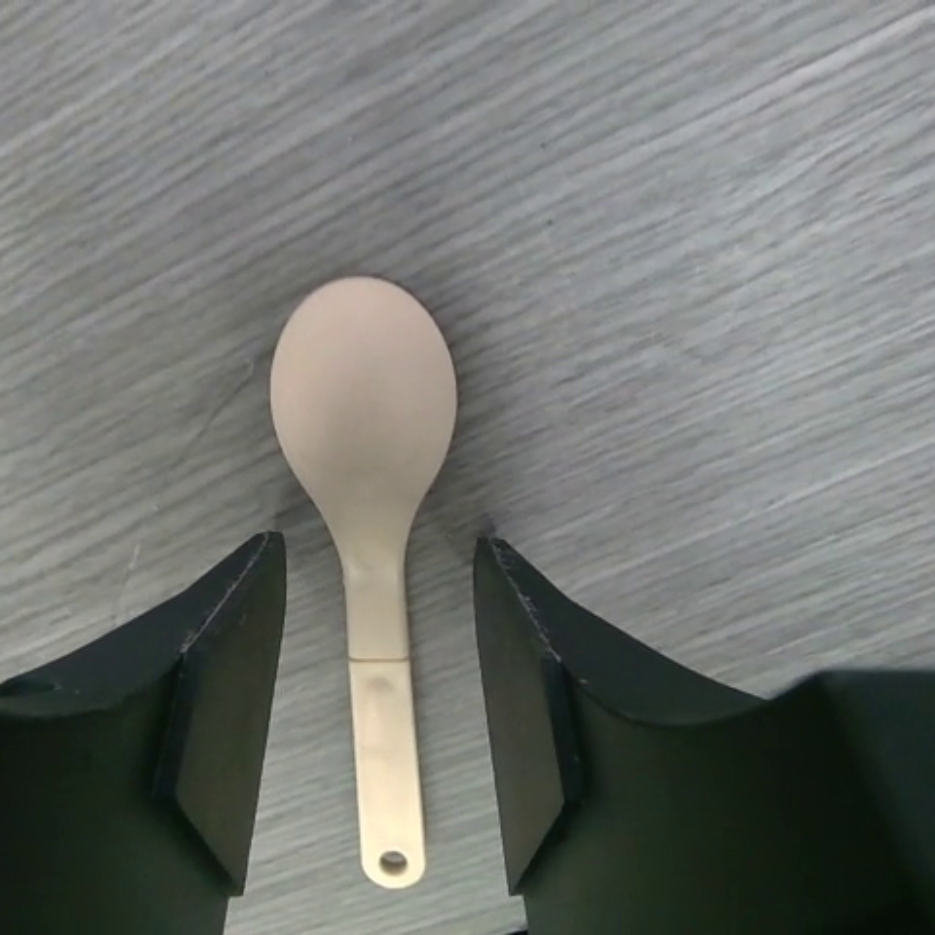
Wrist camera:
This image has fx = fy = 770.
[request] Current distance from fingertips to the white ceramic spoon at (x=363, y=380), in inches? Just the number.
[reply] 1.4
